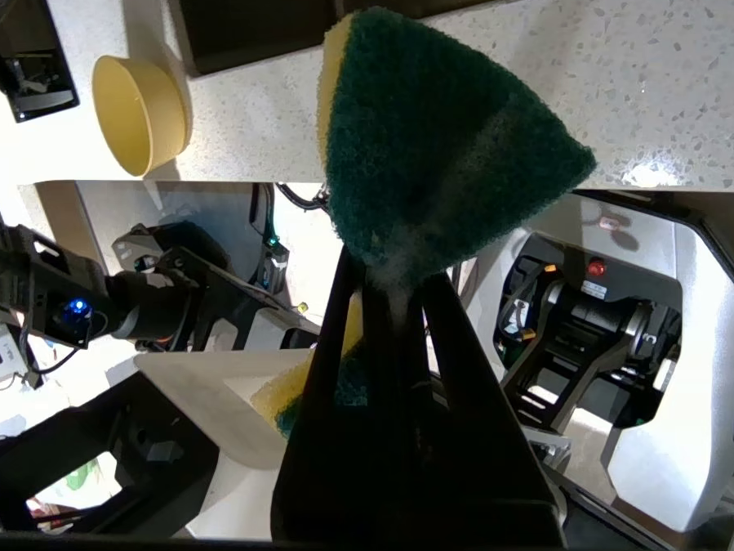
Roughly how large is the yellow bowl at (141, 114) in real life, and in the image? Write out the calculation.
Actual span ≈ 10.2 cm
Edges: (125, 59), (156, 167)
Span in pixels = √((156 - 125)² + (167 - 59)²) = 112 px
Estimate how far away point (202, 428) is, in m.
0.299
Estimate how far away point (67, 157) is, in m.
0.811
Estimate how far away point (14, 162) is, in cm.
104.2
